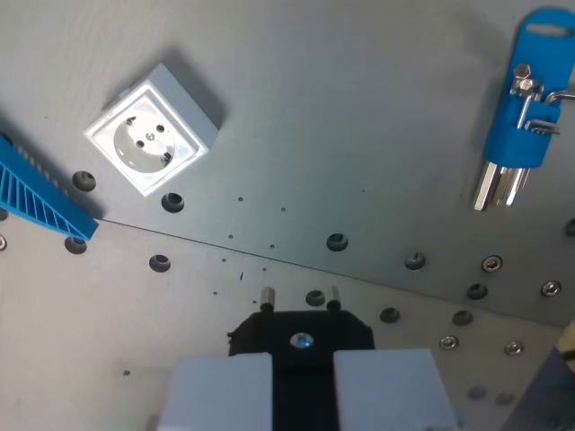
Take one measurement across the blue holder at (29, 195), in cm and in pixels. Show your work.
Physical span ≈ 3.4 cm
Edge pixels: (19, 215), (50, 181)
Span in pixels = sqrt((50 - 19)^2 + (215 - 181)^2) = 46 px
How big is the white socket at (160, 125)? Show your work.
Physical span ≈ 7.3 cm
Edge pixels: (114, 165), (192, 99)
Span in pixels = sqrt((192 - 114)^2 + (165 - 99)^2) = 102 px
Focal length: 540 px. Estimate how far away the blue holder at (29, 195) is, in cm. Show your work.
Depth = focal length * physical span / span in pixels = 540 * 3.4 / 46 = 39.9 cm
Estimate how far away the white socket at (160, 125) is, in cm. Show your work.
Depth = focal length * physical span / span in pixels = 540 * 7.3 / 102 = 38.6 cm
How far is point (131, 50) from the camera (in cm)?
38.9
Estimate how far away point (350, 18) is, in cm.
38.0
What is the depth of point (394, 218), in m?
0.455
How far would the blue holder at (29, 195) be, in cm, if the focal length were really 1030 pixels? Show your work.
Depth = focal length * physical span / span in pixels = 1030 * 3.4 / 46 = 76.1 cm
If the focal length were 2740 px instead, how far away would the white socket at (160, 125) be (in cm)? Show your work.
Depth = focal length * physical span / span in pixels = 2740 * 7.3 / 102 = 196.1 cm
